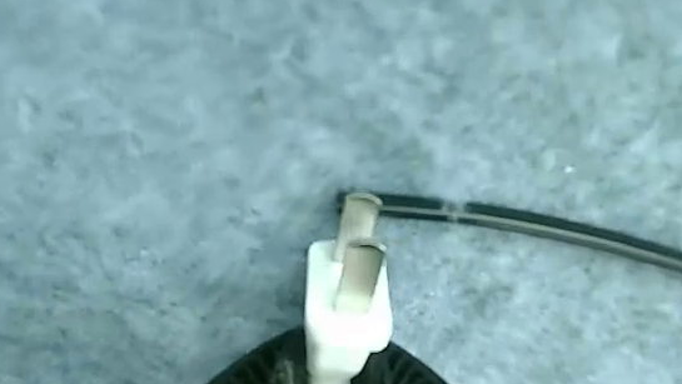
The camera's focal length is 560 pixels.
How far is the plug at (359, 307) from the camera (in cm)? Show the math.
Real span: about 1.5 cm
Edge pixels: (306, 310), (390, 306)
Span in pixels = sqrt((390 - 306)^2 + (310 - 306)^2) = 84 px
Depth = focal length * real span / span in pixels = 560 * 1.5 / 84 = 10.0 cm
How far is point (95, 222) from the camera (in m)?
0.11
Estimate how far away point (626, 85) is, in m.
0.09
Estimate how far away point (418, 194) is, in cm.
10.2
